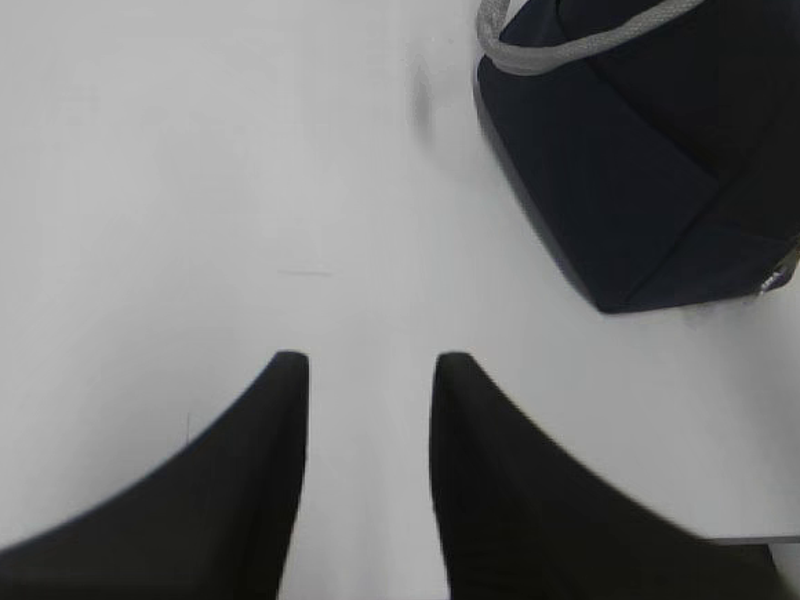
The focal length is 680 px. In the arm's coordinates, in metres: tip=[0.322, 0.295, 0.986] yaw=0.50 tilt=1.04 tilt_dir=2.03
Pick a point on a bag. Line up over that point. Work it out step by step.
Bag: pixel (643, 87)
Where the gripper would land: below the image
Offset right in the image ≈ 0.149 m
Offset up in the image ≈ 0.249 m
Image right, in the arm's axes = (cos(yaw), sin(yaw)) = (cos(0.50), sin(0.50)) = (0.878, 0.479)
Image up, in the arm's axes = (-sin(yaw), cos(yaw)) = (-0.479, 0.878)
Move = offset right × image right + offset up × image up = 0.149 × (0.878, 0.479) + 0.249 × (-0.479, 0.878) = (0.012, 0.290) m
Target = tip + move = (0.322, 0.295) + (0.012, 0.290) = (0.334, 0.585) m
Distance to move = √(0.012² + 0.290²) = 0.290 m
Lined up already (within 0.02 m)? 0.290 ≥ 0.02, so no
